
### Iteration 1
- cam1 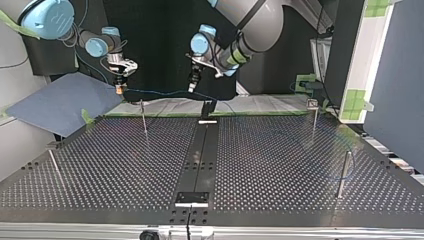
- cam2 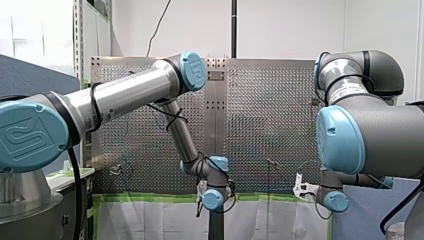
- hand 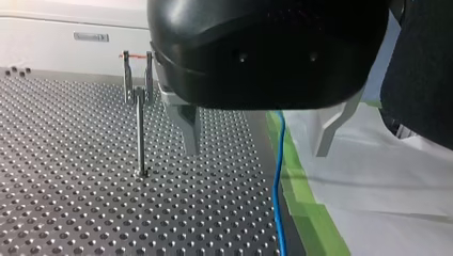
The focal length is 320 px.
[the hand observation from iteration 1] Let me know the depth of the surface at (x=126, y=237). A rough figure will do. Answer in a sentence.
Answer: The surface at (x=126, y=237) has a depth from the camera of 35 cm.
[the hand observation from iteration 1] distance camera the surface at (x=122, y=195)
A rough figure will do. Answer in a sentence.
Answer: Relative to the camera, the surface at (x=122, y=195) sits at a depth of 40 cm.

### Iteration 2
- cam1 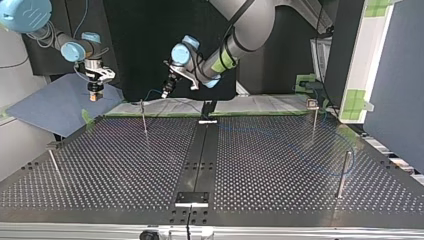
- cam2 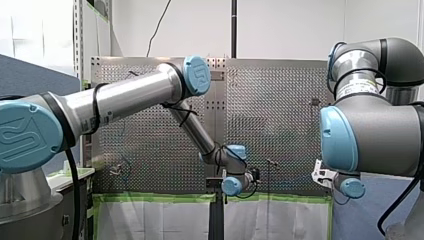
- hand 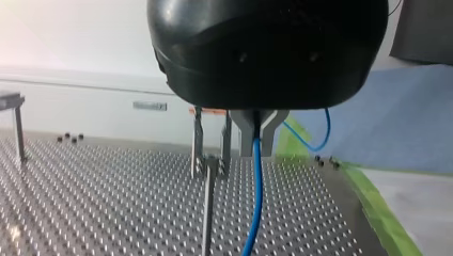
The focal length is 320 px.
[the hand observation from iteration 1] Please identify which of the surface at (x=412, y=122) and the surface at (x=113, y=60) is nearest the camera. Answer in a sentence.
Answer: Comparing the surface at (x=412, y=122) with the surface at (x=113, y=60), the nearer to the camera is the surface at (x=412, y=122).
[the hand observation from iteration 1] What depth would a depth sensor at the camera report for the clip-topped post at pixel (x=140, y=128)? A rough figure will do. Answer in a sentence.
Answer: Along the camera's viewing axis, the clip-topped post at pixel (x=140, y=128) is 41 cm out.
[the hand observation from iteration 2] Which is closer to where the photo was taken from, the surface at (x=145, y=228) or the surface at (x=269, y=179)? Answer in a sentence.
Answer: Comparing the surface at (x=145, y=228) with the surface at (x=269, y=179), the nearer to the camera is the surface at (x=145, y=228).
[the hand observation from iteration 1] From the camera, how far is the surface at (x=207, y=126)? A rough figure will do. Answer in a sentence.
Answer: The distance between the lens and the surface at (x=207, y=126) is 60 cm.
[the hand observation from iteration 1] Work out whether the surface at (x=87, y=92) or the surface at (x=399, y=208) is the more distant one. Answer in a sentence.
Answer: Of the surface at (x=87, y=92) and the surface at (x=399, y=208), the more remote from the camera is the surface at (x=87, y=92).
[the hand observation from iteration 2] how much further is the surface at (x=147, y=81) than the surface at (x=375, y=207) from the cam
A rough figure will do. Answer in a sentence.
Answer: Behind the surface at (x=375, y=207), at a greater camera distance, sits the surface at (x=147, y=81), by 76 cm.
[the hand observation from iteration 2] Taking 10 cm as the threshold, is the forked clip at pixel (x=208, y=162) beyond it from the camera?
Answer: Yes.
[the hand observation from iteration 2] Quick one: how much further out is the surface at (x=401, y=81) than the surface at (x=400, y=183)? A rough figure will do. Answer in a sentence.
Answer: The camera's distance to the surface at (x=401, y=81) is greater than its distance to the surface at (x=400, y=183) by 42 cm.
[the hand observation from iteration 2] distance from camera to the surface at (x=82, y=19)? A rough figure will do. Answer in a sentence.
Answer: Seen from the camera, the surface at (x=82, y=19) lies at a depth of 129 cm.
